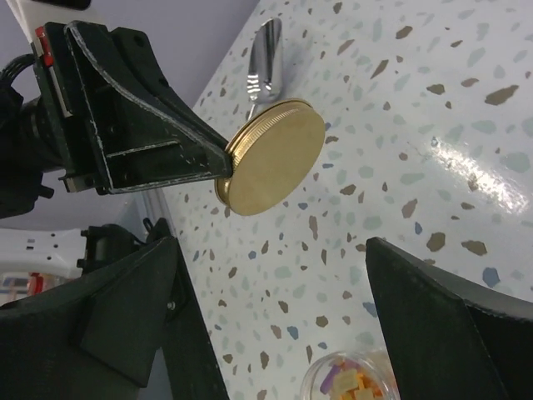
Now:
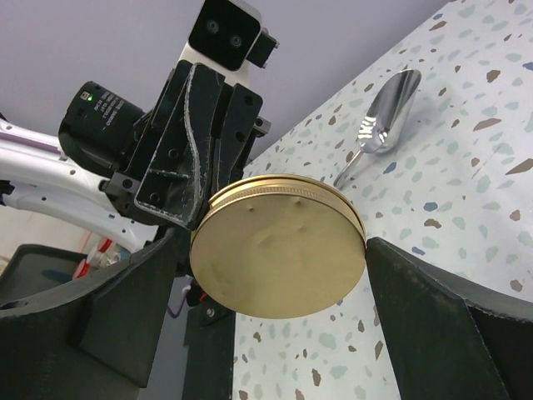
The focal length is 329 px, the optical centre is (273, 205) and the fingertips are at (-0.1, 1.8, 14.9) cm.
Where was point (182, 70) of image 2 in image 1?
[57, 37]
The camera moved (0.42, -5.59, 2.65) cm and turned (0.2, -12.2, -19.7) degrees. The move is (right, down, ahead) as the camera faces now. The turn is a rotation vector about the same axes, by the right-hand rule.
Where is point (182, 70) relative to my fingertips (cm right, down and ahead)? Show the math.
Same point in image 1: (57, 37)
Lens distortion: small
Corrected for the turn = (57, 37) rotated by (-0.2, 12.2, 19.7) degrees = (205, 7)
Disparity in y = 7 − 70 = -63 px
Pixels from centre = 7 − 205 = -198 px
Depth = (focal length × move down − pixels from centre × move ahead) / disparity = (329 × (-5.59) − (-198) × 2.65) / (-63) = (-1839.11 − (-524.7)) / (-63) = -1314.41 / (-63) = 20.9 cm
Right of the camera = (x − centre x) × depth / focal length = (182 − 273) × 20.9 / 329 = -5.8 cm
Down from the camera = (y − centre y) × depth / focal length = (70 − 205) × 20.9 / 329 = -8.6 cm
From the fingertips = (right, down, depth) − fingertips = (-5.8, -8.6, 20.9) − (-0.1, 1.8, 14.9) = (-5.7, -10.4, 6.0) cm
If I closed now, would that point be between the fingertips? no
